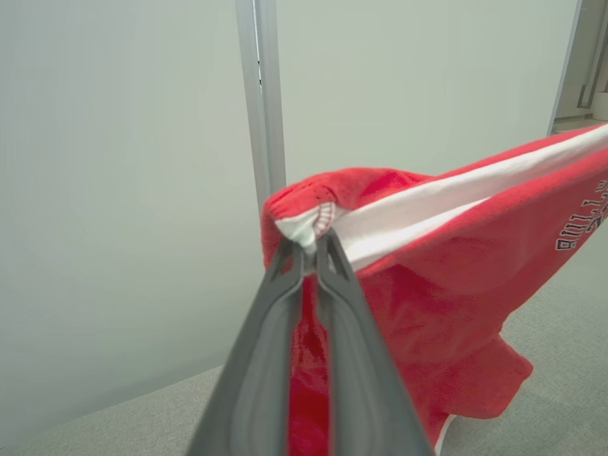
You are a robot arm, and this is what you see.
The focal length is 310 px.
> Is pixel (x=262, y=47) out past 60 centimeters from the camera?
Nope.
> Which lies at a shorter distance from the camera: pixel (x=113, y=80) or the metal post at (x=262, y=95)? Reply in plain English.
The nearer to the camera, of pixel (x=113, y=80) and the metal post at (x=262, y=95), is pixel (x=113, y=80).
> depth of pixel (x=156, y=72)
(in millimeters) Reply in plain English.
The depth of pixel (x=156, y=72) is 410 millimeters.
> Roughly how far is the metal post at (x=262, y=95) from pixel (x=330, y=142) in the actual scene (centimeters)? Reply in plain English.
A straight line from the metal post at (x=262, y=95) to pixel (x=330, y=142) would be 14.8 centimeters long.
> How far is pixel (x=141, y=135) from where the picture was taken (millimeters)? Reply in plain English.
In this image, the depth of pixel (x=141, y=135) is roughly 424 millimeters.
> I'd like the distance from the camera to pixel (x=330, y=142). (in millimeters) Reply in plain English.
Pixel (x=330, y=142) has a depth from the camera of 555 millimeters.
